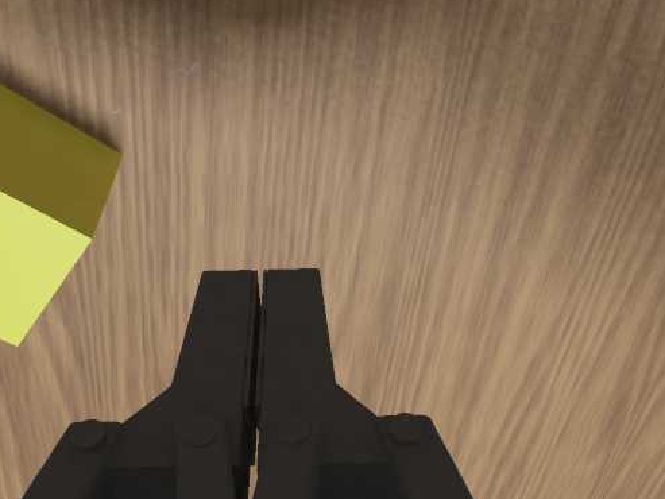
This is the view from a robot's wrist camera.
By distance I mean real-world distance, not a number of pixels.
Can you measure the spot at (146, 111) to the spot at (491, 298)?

0.128 metres.

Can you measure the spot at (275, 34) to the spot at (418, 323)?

0.112 metres.

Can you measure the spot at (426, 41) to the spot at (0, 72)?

0.115 metres.

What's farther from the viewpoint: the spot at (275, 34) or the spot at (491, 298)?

The spot at (491, 298).

